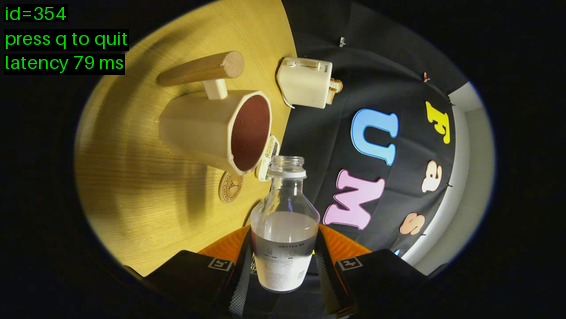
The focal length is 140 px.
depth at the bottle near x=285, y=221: 10.0 centimetres
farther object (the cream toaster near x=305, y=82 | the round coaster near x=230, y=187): the cream toaster
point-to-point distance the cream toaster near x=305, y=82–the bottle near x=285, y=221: 41.0 centimetres
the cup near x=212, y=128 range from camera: 7.8 centimetres
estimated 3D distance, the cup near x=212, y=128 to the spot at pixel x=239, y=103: 2.5 centimetres
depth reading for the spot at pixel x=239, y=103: 8.0 centimetres
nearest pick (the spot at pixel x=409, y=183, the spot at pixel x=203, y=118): the spot at pixel x=203, y=118
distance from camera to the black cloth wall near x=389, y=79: 62.2 centimetres
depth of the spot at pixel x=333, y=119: 70.7 centimetres
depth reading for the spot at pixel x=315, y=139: 72.5 centimetres
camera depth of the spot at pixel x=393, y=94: 63.1 centimetres
